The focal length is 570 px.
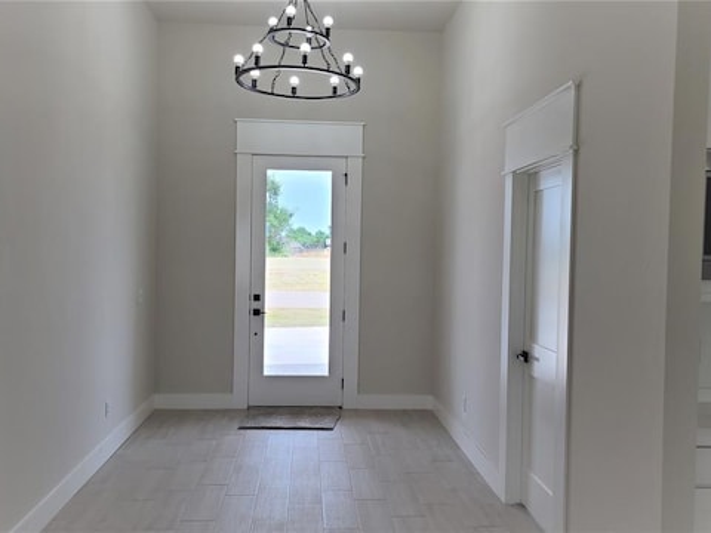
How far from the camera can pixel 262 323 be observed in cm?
556

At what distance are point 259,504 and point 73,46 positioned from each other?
9.95ft

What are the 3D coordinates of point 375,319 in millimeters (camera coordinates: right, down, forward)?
(196, 526, 5701)

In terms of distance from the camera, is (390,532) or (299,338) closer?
(390,532)

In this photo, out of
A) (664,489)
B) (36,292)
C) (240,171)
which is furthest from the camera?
(240,171)

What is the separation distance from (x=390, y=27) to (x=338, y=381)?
3505mm

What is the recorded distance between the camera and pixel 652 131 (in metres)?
2.05

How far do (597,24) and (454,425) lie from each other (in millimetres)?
3383

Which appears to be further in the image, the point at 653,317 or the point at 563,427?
the point at 563,427

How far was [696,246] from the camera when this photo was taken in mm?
1932

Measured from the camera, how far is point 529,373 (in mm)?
3465

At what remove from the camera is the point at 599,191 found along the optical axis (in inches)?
95.2

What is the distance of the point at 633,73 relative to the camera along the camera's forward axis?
2.15 meters

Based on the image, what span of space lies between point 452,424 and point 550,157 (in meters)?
2.77

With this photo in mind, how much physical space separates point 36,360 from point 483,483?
9.45 feet

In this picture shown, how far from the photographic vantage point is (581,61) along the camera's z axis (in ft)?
8.48

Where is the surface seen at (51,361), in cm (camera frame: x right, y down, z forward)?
(-172, 54, 314)

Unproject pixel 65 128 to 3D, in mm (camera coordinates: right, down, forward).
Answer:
(-1739, -831, 3341)

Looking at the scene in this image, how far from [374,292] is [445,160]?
4.75 feet

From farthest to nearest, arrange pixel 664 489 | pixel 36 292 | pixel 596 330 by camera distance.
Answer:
pixel 36 292 → pixel 596 330 → pixel 664 489

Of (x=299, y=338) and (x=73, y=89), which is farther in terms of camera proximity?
(x=299, y=338)

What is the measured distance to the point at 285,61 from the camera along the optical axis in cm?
560

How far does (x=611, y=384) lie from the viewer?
7.54ft
